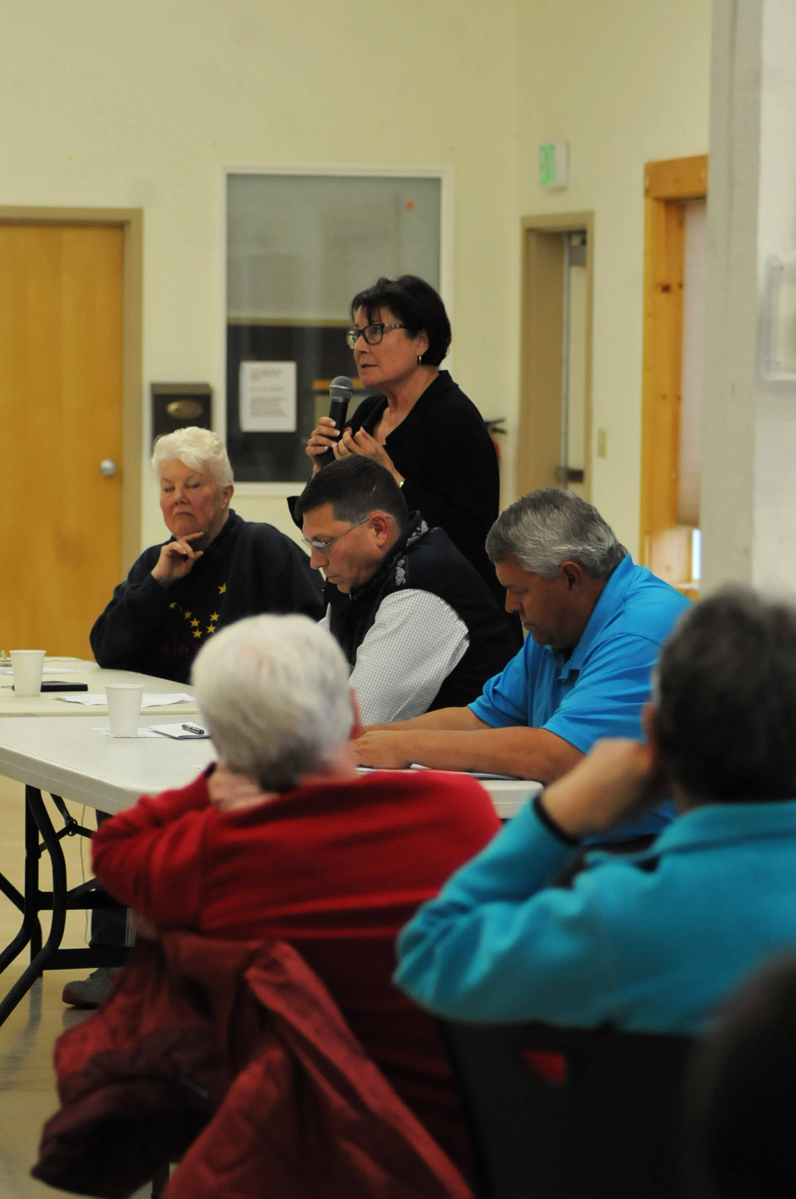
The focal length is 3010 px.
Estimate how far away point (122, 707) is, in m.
5.527
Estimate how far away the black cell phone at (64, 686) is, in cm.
694.9
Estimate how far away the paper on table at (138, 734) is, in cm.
557.4
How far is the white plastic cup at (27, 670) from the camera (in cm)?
668.7
